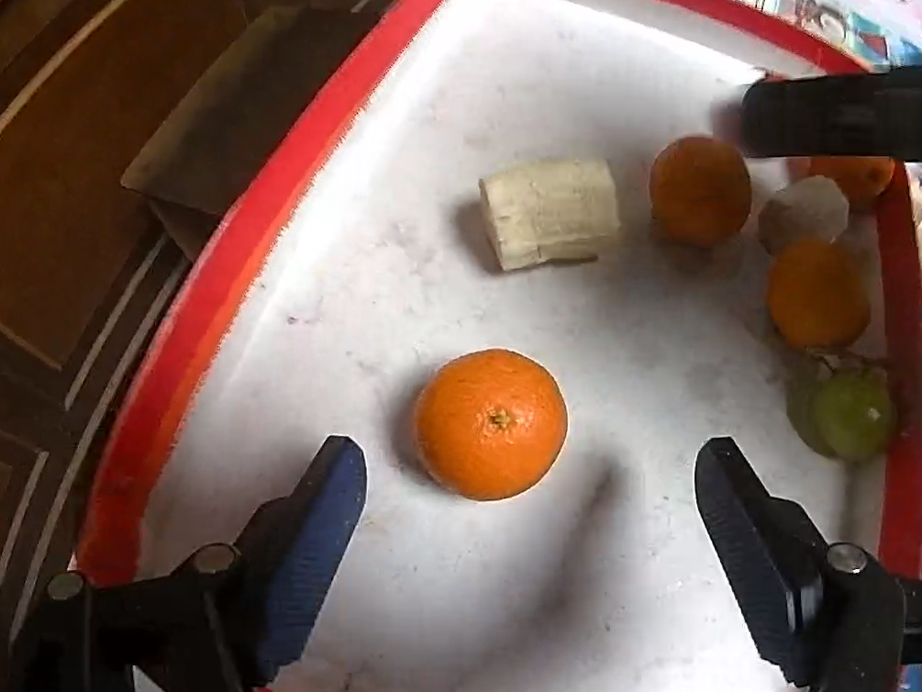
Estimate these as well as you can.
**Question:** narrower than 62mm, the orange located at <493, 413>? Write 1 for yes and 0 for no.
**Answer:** 1

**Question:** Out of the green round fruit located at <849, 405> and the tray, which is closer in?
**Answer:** the tray

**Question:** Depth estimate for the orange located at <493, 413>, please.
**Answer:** 116mm

